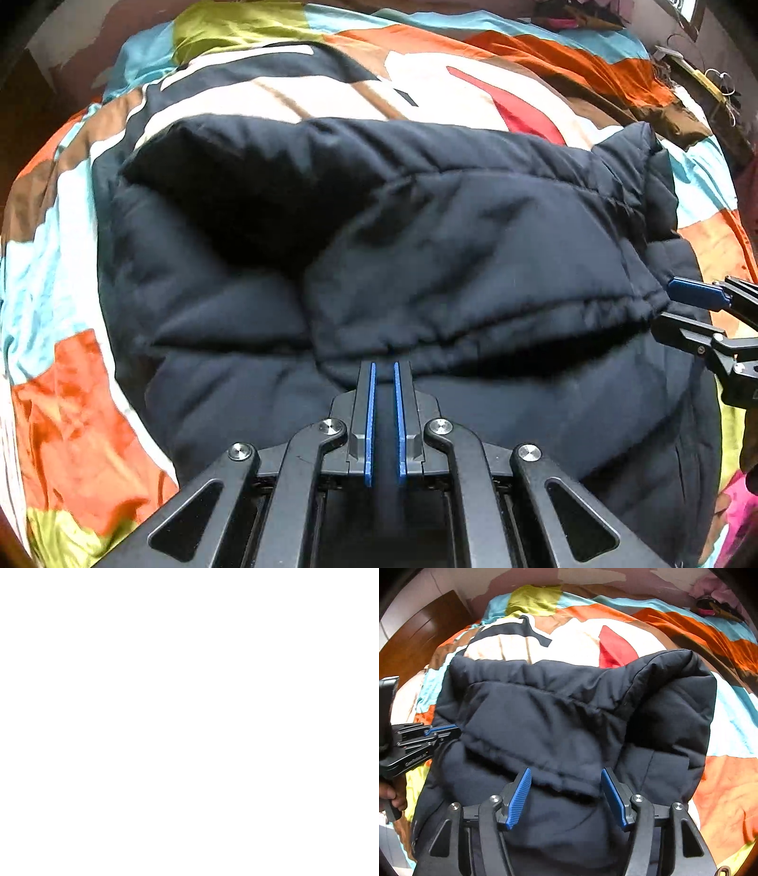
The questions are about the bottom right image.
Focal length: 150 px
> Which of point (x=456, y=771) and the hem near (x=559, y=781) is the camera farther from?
Point (x=456, y=771).
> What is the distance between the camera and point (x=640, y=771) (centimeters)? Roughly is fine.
12 cm.
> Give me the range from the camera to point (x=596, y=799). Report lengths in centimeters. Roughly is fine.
11 cm.
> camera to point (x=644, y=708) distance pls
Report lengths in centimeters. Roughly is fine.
13 cm.
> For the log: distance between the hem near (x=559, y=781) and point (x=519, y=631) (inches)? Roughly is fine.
13 in.
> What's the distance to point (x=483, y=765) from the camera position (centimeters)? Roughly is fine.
14 cm.
